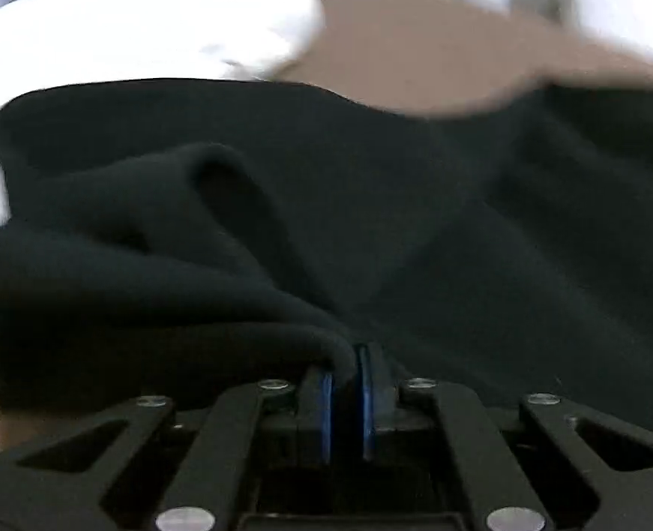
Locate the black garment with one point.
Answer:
(432, 240)

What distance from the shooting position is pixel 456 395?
0.321ft

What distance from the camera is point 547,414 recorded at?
0.086 meters

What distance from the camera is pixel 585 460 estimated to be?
0.230ft

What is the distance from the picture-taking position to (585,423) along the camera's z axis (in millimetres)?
83

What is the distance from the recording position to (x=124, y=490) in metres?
0.070

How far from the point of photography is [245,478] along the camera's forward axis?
0.073 m

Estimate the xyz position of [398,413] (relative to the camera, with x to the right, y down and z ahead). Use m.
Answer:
(0.013, 0.027, 0.100)

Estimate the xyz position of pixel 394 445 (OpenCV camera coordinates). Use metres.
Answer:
(0.012, 0.032, 0.096)

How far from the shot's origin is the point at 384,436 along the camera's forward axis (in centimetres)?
9.6

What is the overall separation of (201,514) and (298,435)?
0.036 m

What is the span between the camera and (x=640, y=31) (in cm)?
52.1

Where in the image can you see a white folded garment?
[118, 37]
